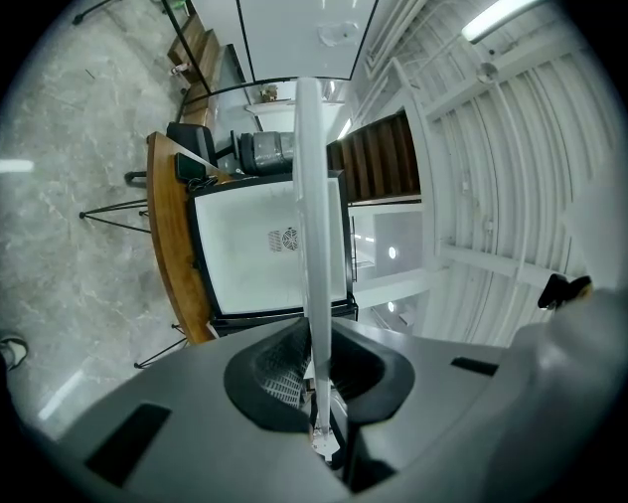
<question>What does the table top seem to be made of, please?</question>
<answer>Wood</answer>
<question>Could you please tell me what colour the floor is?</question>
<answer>Mottled light grey</answer>
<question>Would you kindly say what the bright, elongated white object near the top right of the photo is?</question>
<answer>It is a ceiling light.</answer>
<question>The spot at <254, 255> is how far from the camera? Report lengths in centimetres.</question>
<answer>That's 60.4 cm.</answer>
<question>Kindly provide the distance between point <344, 265> and the spot at <254, 255>. Report lengths in centimetres.</question>
<answer>Looks like 37.4 cm.</answer>
